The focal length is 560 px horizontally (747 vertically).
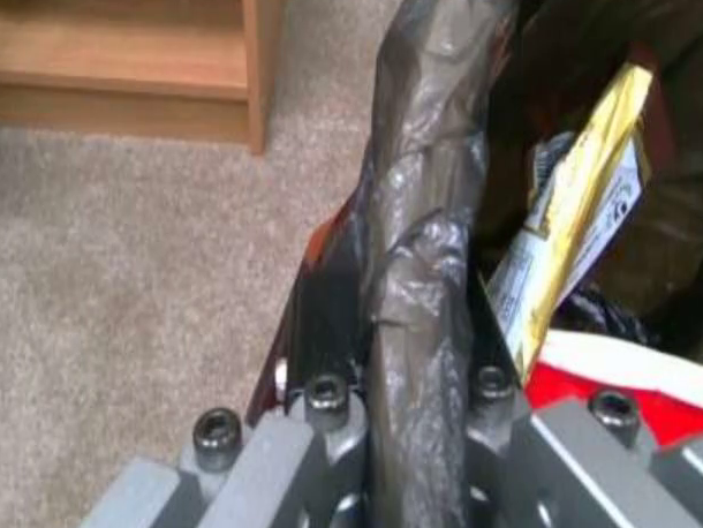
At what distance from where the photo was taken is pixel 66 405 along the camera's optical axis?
19.41 inches

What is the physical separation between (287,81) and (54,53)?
28.4 cm

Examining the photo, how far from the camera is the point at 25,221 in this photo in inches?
23.45

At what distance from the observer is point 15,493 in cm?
45.0

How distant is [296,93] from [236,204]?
171 millimetres

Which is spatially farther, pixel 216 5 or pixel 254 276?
pixel 216 5

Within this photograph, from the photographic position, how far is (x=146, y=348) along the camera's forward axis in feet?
1.74

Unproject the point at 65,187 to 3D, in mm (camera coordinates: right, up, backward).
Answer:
(-321, 64, -628)

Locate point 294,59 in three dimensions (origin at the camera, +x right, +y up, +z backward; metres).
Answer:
(-0.079, 0.213, -0.787)

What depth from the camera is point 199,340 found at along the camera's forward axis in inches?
21.19

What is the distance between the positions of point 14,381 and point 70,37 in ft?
1.08

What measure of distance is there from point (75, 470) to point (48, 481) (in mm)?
21

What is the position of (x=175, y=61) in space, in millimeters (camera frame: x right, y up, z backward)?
(-206, 178, -659)

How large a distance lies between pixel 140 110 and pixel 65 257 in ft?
0.54

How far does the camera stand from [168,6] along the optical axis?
2.344 feet

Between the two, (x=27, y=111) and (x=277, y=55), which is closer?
(x=27, y=111)

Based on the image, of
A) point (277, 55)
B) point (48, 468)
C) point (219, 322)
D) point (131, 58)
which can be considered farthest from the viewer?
point (277, 55)

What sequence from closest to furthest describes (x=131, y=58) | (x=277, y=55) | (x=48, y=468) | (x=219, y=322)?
(x=48, y=468), (x=219, y=322), (x=131, y=58), (x=277, y=55)

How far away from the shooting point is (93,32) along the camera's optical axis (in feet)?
2.21

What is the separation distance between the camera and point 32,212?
1.977 feet

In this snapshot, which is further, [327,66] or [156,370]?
[327,66]

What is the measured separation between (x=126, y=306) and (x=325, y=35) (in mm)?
427

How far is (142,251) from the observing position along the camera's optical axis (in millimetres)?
590
